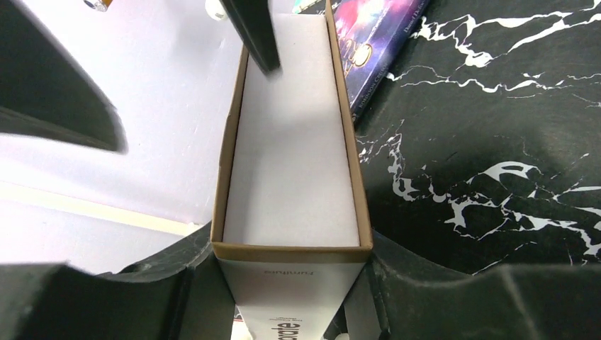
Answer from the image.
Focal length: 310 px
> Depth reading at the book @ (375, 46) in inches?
11.7 inches
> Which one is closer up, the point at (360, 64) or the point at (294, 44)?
The point at (294, 44)
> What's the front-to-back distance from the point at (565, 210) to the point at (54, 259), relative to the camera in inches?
15.7 inches
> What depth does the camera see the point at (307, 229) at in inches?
3.5 inches
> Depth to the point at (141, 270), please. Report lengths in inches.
2.6 inches
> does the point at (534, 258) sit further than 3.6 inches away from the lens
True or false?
True
